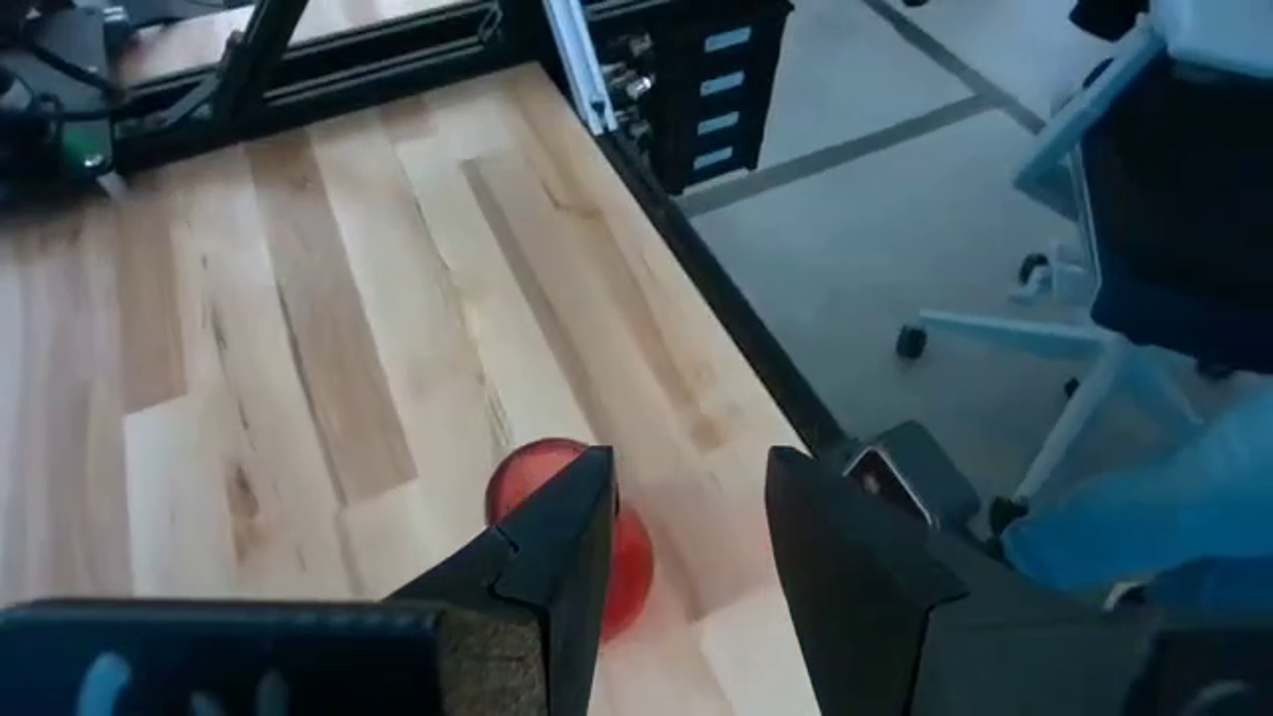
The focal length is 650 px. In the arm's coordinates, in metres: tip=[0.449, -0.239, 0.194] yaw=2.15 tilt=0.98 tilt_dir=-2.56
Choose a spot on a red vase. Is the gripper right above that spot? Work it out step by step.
Red vase: pixel (538, 460)
Where the gripper would land: (674, 690)
Error right in the picture ≈ -0.047 m
Error up in the picture ≈ 0.055 m
Picture right, in the arm's axes = (cos(yaw), sin(yaw)) = (cos(2.15), sin(2.15)) = (-0.547, 0.837)
Picture up, in the arm's axes = (-sin(yaw), cos(yaw)) = (-0.837, -0.547)
Move = error right × picture right + error up × picture up = -0.047 × (-0.547, 0.837) + 0.055 × (-0.837, -0.547) = (-0.020, -0.069) m
New position = tip + move = (0.449, -0.239) + (-0.020, -0.069) = (0.429, -0.308) m
Length of the move = √((-0.020)² + (-0.069)²) = 0.072 m
Lined up (within 0.02 m)? 0.072 ≥ 0.02, so no
